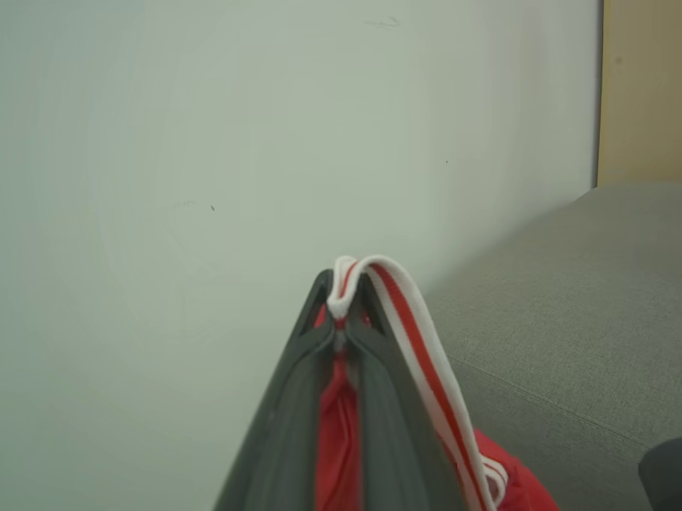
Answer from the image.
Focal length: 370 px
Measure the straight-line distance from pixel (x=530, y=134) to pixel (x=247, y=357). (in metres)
1.006 metres

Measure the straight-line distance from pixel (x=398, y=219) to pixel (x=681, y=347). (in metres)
0.514 metres

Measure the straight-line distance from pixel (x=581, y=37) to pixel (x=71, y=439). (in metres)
1.649 metres

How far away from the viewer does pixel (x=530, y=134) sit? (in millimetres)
1072 millimetres

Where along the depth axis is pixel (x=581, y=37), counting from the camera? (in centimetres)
115.4 centimetres

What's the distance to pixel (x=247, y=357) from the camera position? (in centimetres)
62.9 centimetres

